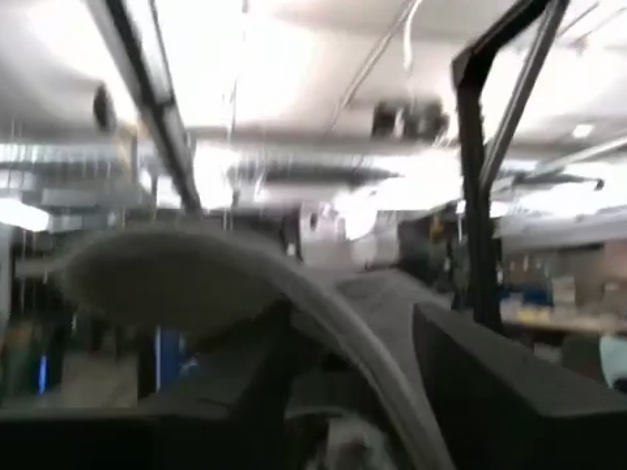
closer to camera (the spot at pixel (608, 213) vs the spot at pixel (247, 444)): spot at pixel (247, 444)
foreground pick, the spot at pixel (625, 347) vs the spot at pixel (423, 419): spot at pixel (423, 419)
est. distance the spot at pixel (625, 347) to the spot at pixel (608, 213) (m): 3.6
